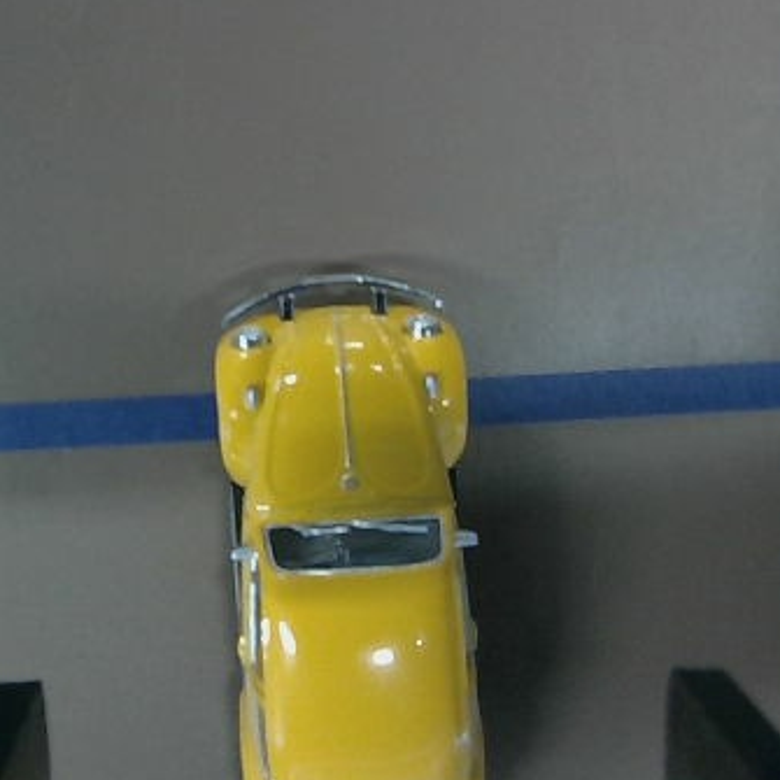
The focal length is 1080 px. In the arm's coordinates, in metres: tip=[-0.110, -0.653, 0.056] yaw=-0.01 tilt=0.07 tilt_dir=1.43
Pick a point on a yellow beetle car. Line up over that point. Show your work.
Yellow beetle car: pixel (352, 627)
Going straight down, the gripper lands at: (336, 650)
Error right in the picture ≈ 0.003 m
Error up in the picture ≈ 0.004 m
Picture right, in the arm's axes = (cos(yaw), sin(yaw)) = (cos(-0.01), sin(-0.01)) = (1.000, -0.010)
Picture up, in the arm's axes = (-sin(yaw), cos(yaw)) = (0.010, 1.000)
Move = error right × picture right + error up × picture up = 0.003 × (1.000, -0.010) + 0.004 × (0.010, 1.000) = (0.003, 0.004) m
Goal = tip + move = (-0.110, -0.653) + (0.003, 0.004) = (-0.107, -0.649) m
Distance to move = √(0.003² + 0.004²) = 0.005 m
Lined up to begin with (within 0.02 m)? 0.005 < 0.02, so yes
